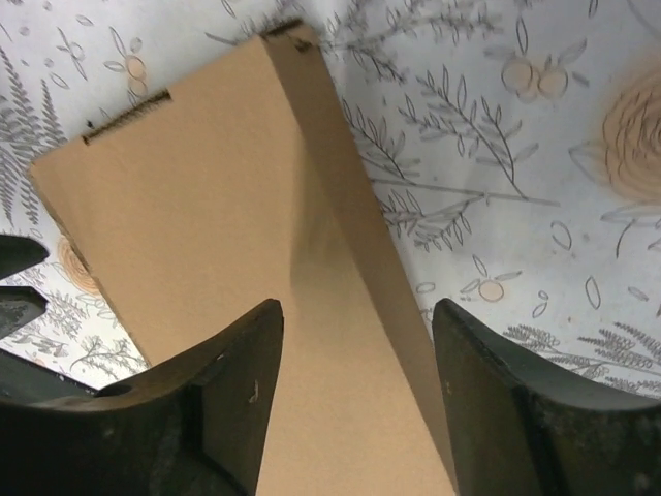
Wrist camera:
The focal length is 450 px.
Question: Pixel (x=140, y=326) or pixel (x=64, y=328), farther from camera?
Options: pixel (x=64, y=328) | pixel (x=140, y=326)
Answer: pixel (x=64, y=328)

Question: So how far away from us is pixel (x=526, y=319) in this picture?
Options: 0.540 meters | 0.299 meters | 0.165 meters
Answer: 0.165 meters

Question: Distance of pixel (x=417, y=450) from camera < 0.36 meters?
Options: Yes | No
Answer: Yes

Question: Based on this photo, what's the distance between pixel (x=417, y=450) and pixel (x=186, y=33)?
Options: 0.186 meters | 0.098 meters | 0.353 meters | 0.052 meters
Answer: 0.186 meters

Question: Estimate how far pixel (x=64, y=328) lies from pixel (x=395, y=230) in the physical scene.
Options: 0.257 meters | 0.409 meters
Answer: 0.257 meters

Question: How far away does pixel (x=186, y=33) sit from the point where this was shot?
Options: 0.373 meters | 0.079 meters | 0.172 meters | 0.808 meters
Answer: 0.172 meters

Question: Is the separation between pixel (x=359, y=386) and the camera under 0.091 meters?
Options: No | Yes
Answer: No

